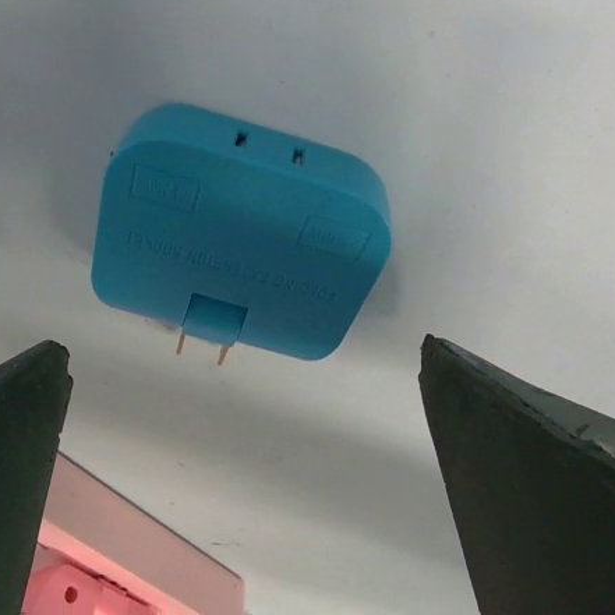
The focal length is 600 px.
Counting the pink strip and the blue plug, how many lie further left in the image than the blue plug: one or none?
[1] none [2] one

2

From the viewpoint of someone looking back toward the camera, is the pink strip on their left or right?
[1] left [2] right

2

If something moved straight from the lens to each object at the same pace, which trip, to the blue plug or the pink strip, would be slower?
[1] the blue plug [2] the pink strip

2

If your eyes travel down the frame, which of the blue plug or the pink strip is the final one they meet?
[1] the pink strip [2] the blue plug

1

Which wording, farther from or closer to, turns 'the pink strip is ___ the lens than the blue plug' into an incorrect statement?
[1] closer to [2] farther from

1

